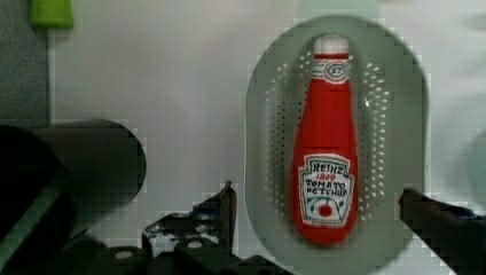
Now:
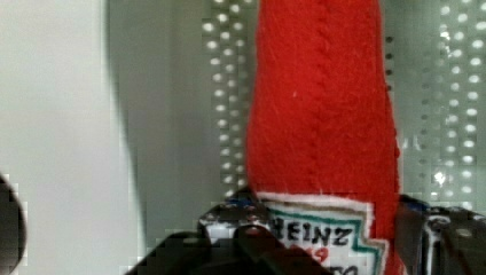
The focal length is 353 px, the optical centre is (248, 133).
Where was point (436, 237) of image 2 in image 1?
on the gripper
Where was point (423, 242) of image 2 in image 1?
on the gripper
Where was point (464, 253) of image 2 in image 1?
on the gripper
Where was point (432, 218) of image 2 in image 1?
on the gripper
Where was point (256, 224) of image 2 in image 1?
on the gripper
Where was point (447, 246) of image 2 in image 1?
on the gripper
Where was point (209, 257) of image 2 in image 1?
on the gripper
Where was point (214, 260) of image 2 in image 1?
on the gripper
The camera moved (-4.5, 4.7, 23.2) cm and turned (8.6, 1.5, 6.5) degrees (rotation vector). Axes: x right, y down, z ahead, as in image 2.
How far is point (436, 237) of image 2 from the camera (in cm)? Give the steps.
In image 1: it moves with the camera, so can't triangulate
Estimated depth ≈ 11.6 cm
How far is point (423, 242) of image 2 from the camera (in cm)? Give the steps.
In image 1: it moves with the camera, so can't triangulate
Estimated depth ≈ 12.2 cm
